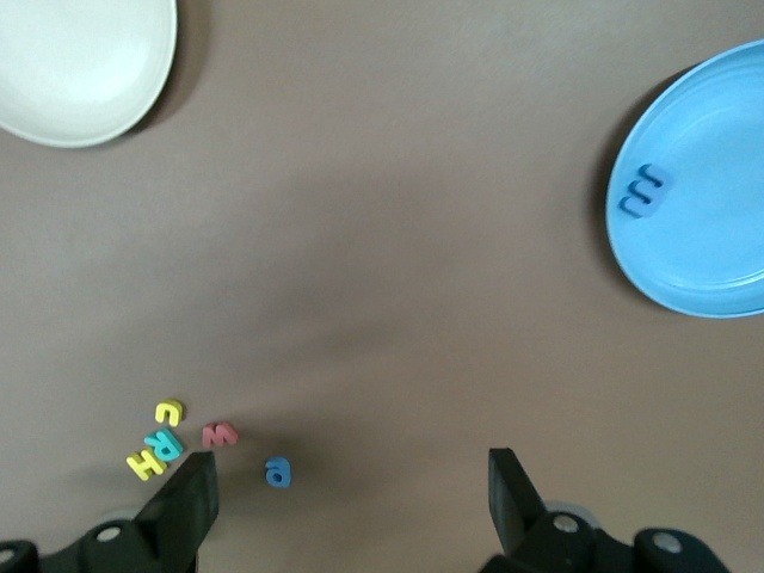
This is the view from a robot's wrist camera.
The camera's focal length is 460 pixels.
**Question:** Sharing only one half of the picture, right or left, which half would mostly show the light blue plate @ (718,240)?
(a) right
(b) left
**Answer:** (a) right

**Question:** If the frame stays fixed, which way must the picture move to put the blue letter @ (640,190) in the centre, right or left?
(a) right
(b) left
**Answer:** (b) left

